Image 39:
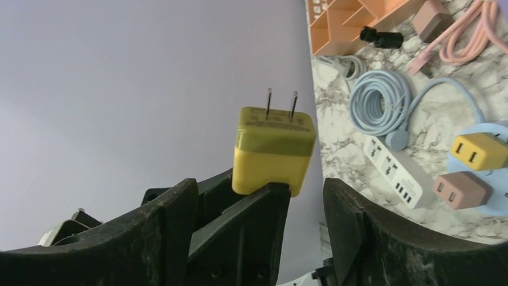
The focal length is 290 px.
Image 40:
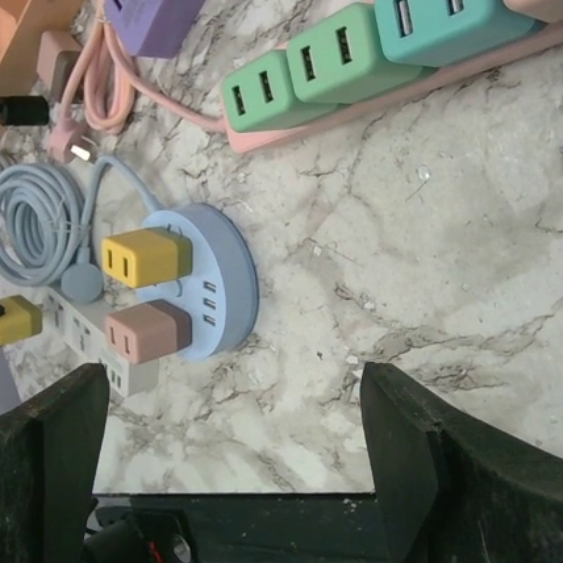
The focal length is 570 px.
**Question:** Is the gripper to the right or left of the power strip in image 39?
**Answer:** left

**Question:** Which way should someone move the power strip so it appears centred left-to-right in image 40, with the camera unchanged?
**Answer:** right

